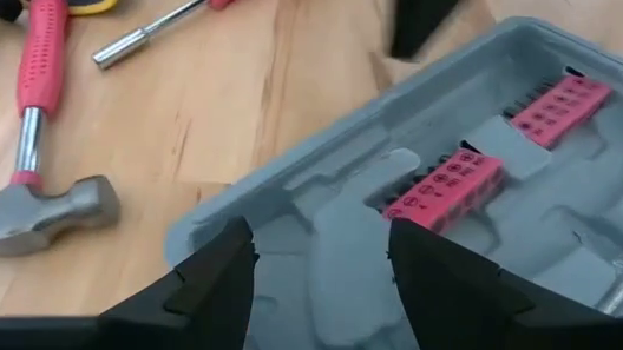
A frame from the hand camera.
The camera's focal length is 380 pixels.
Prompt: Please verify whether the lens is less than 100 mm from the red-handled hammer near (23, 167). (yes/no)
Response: no

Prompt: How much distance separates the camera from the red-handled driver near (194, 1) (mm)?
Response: around 246 mm

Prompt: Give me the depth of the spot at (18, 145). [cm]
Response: around 17.8 cm

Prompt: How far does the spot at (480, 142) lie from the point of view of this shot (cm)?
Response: around 16.5 cm

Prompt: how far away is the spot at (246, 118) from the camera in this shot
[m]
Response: around 0.195 m

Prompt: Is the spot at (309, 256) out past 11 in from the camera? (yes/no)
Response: no

